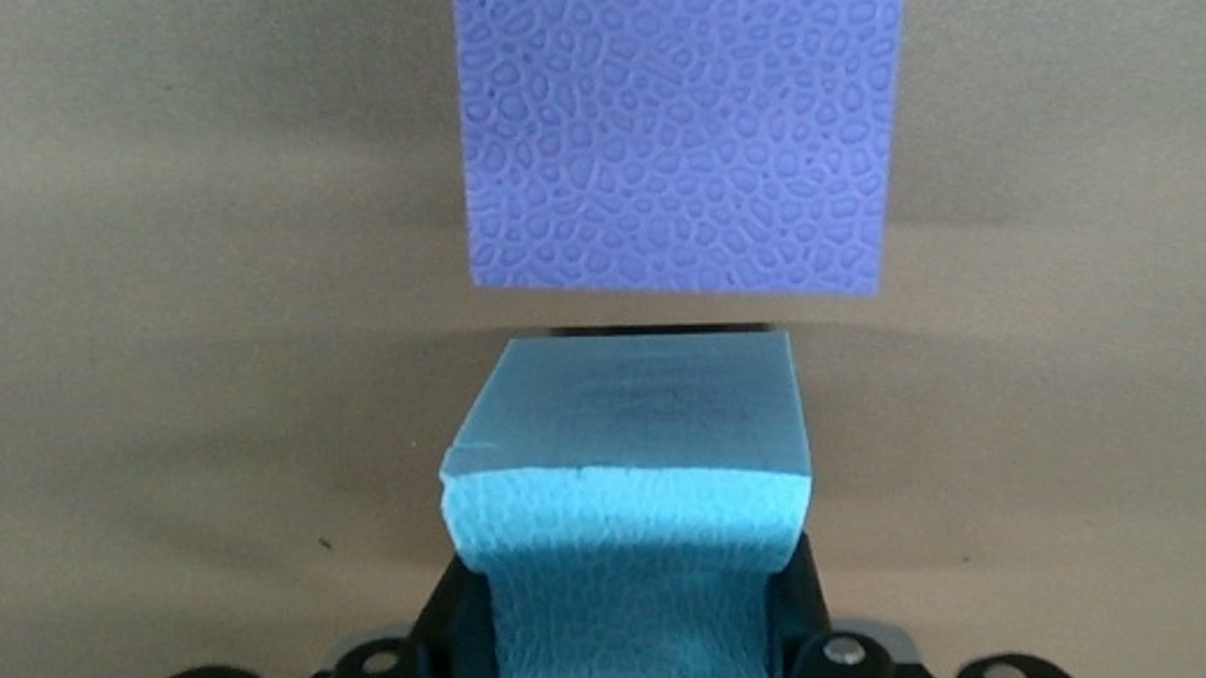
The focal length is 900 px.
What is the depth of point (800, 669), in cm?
11.5
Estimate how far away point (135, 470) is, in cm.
21.6
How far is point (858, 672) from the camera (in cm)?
11.2
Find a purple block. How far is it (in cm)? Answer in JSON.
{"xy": [682, 22], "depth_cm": 11.9}
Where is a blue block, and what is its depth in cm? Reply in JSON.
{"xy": [626, 474], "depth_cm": 13.3}
